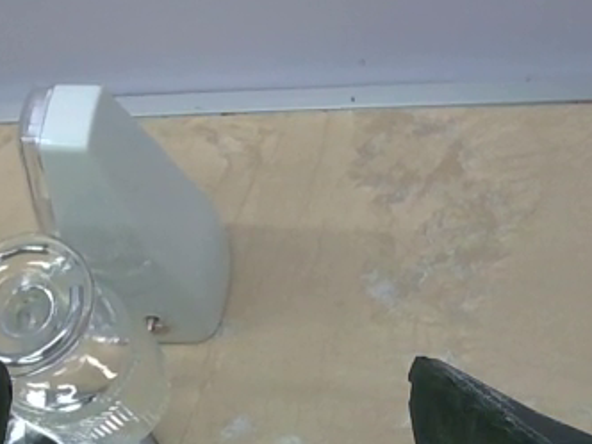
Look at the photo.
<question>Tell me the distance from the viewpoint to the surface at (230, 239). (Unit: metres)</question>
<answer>~0.513 m</answer>
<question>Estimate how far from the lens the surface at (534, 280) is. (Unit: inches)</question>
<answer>~19.0 in</answer>
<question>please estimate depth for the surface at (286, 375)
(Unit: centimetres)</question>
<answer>~46.2 cm</answer>
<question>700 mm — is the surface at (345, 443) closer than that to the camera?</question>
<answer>yes</answer>
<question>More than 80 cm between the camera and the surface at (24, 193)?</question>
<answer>no</answer>
